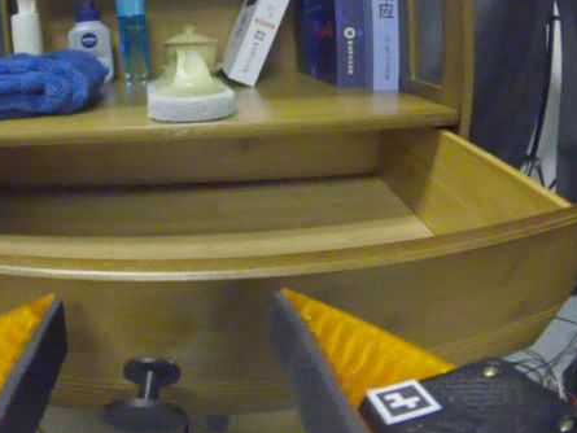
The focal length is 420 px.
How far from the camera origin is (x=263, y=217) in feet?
1.366

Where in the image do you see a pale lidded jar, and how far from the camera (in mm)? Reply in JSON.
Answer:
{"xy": [191, 77], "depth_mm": 318}

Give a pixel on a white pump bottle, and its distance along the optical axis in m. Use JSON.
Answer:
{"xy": [26, 18], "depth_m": 0.446}

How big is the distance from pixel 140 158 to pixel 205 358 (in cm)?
33.4

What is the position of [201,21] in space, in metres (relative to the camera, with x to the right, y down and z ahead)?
(-0.123, -0.346, 0.584)

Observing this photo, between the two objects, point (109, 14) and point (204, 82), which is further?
point (109, 14)

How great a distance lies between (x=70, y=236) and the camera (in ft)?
1.197

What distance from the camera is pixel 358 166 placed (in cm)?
50.0

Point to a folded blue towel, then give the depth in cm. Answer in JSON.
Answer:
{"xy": [12, 86], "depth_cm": 30.6}

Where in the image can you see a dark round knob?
[151, 374]

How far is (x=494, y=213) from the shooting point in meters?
0.306

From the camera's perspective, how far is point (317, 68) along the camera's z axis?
0.535 m

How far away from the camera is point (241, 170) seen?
1.561ft

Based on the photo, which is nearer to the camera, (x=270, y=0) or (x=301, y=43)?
(x=270, y=0)

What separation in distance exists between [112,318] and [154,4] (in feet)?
1.954

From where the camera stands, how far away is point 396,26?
428 millimetres

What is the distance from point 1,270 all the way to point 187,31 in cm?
49.0

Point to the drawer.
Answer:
[182, 267]

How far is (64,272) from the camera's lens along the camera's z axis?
0.462ft

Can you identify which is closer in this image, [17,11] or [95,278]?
[95,278]

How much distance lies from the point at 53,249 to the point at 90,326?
233 mm

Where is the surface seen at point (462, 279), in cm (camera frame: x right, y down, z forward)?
(8.0, 3.5, 17.9)

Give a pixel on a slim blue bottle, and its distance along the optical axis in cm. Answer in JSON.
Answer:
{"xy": [130, 36], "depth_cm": 49.6}
